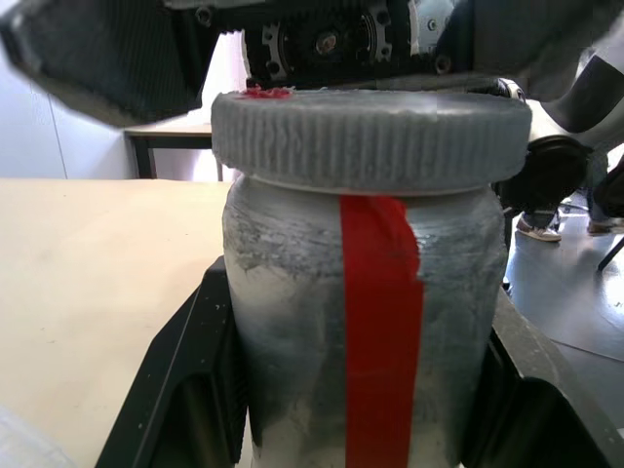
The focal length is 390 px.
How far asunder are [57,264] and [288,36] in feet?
1.219

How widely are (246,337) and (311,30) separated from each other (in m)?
0.082

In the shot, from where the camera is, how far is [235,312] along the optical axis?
65mm

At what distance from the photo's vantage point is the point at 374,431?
0.060 m

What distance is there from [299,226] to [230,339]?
0.077 feet

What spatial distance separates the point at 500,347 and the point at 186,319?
0.170ft

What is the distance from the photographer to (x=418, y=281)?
5.5cm

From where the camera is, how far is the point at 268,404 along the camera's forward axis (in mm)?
65

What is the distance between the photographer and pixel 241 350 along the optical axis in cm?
6.7

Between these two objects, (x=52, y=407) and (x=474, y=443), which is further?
(x=52, y=407)

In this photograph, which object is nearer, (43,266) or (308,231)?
(308,231)

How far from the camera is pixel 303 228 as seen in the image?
0.055 metres

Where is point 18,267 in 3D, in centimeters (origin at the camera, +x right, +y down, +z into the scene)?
(-28.0, 3.2, 36.5)

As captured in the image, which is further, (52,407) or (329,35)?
(52,407)

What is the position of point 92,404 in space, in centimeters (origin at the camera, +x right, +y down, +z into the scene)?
(-12.2, 9.4, 21.2)

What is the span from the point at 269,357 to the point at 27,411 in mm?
219

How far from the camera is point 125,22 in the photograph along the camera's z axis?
6.9cm

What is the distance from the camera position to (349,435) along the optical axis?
0.061m

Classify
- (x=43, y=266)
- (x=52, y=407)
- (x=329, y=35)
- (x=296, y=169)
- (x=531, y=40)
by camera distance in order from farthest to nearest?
1. (x=43, y=266)
2. (x=52, y=407)
3. (x=329, y=35)
4. (x=531, y=40)
5. (x=296, y=169)

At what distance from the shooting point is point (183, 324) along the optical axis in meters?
0.064

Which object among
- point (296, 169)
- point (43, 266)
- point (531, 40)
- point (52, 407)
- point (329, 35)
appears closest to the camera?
point (296, 169)

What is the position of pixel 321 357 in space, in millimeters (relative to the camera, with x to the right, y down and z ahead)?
(1, 18, 57)

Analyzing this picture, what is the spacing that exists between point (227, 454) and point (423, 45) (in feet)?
0.318
